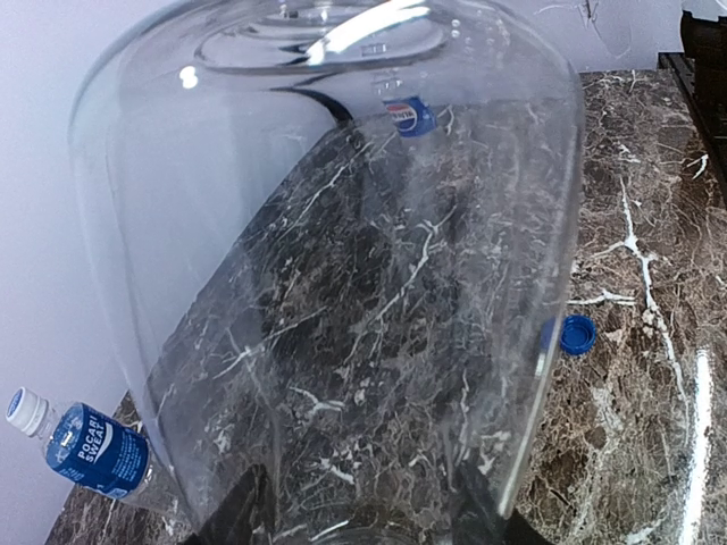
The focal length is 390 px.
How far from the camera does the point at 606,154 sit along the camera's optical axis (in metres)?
0.389

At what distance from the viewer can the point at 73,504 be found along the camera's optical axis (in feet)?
1.285

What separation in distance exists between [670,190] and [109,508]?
0.749 metres

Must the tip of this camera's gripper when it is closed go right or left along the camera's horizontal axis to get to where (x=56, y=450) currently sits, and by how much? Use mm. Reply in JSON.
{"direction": "left", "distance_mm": 220}

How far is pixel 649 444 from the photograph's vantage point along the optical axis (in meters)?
0.193

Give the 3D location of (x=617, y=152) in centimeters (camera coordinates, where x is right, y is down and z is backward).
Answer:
(31.7, -14.4, -38.1)

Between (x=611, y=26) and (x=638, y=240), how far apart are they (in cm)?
49.9

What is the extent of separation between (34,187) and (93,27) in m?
0.275

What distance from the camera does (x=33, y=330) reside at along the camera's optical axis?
16.32 inches

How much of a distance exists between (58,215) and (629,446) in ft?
2.242

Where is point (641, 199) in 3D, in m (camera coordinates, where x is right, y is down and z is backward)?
(0.297, -0.075, -0.324)

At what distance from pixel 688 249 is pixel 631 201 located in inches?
3.42

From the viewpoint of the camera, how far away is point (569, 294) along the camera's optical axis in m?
0.301

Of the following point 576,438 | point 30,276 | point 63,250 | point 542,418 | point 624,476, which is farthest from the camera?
point 63,250

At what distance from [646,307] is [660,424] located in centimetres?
10.0

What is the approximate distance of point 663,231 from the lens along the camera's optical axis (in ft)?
0.943

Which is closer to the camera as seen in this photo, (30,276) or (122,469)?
(122,469)

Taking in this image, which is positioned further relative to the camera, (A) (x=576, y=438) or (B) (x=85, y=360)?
(B) (x=85, y=360)

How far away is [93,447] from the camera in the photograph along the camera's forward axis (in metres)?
0.223

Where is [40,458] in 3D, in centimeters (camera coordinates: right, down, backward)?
(-46.4, 27.5, -40.1)

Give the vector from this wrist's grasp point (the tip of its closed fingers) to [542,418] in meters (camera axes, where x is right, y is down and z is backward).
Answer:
(0.135, 0.052, -0.156)

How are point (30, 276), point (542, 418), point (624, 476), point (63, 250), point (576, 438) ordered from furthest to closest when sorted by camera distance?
point (63, 250)
point (30, 276)
point (542, 418)
point (576, 438)
point (624, 476)

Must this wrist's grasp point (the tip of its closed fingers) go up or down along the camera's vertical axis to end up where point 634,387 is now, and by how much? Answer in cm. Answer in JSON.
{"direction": "down", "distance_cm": 3.0}

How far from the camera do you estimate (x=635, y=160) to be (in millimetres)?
359

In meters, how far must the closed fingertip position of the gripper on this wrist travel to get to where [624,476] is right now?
0.215

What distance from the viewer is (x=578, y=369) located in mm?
257

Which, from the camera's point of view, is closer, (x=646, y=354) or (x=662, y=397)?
(x=662, y=397)
